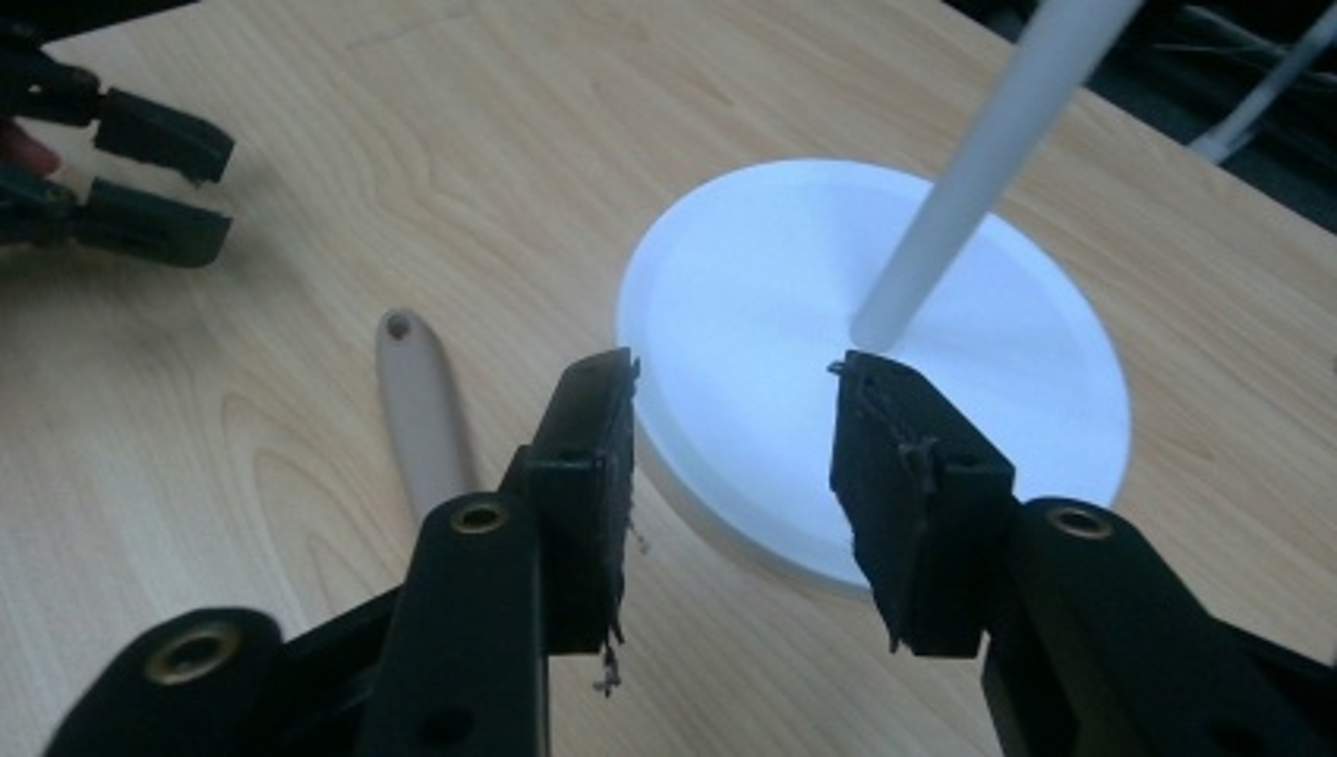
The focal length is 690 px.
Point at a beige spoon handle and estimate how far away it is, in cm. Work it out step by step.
Pixel: (424, 414)
Opposite edges: (384, 424), (457, 404)
Size in pixels = √((457 − 384)² + (424 − 404)²) = 76 px
Real size ≈ 2.5 cm
Distance from the camera = focal length × real size ÷ size in pixels = 690 × 2.5 ÷ 76 = 22.7 cm
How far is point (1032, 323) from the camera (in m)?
0.290
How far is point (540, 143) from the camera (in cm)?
34.3
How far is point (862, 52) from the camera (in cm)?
41.4
